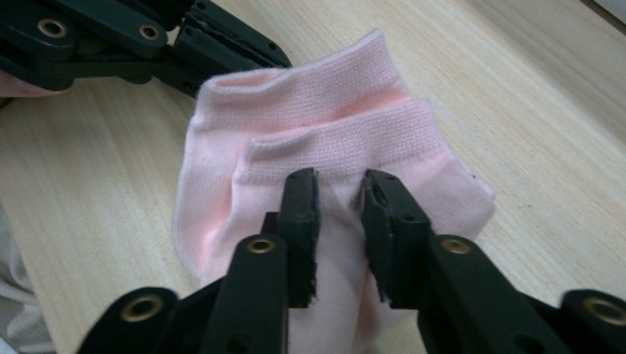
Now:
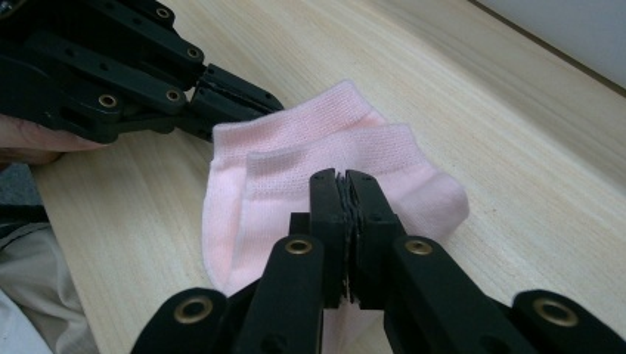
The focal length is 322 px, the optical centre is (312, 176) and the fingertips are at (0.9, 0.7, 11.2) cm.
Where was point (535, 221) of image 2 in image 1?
[575, 222]
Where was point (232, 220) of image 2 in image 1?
[218, 197]
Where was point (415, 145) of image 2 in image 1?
[438, 126]
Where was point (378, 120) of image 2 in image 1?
[403, 90]
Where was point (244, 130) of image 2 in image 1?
[242, 93]
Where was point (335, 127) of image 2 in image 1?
[353, 95]
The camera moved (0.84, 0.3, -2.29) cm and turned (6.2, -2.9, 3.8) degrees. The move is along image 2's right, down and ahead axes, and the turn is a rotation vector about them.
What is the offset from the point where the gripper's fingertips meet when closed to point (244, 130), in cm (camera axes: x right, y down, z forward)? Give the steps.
Match in image 1: (242, 93)
Lens distortion: small
With the camera's turn undone = (242, 93) rotated by (-6.2, 2.9, -3.8) degrees = (256, 134)
Disparity in x = 256 - 244 = 12 px
Pixels from centre = 256 - 312 = -56 px
Depth = (focal length × move right - pixels from centre × move ahead) / disparity = (322 × 0.84 - (-56) × (-2.29)) / 12 = (270.48 - 128.24) / 12 = 142.24 / 12 = 11.9 cm
Right of the camera = (x - centre x) × depth / focal length = (244 - 312) × 11.9 / 322 = -2.5 cm
Down from the camera = (y - centre y) × depth / focal length = (130 - 176) × 11.9 / 322 = -1.7 cm
From the fingertips = (right, down, depth) - fingertips = (-2.5, -1.7, 11.9) - (0.9, 0.7, 11.2) = (-3.4, -2.4, 0.7) cm
Would closing now pinch that exact spot? no
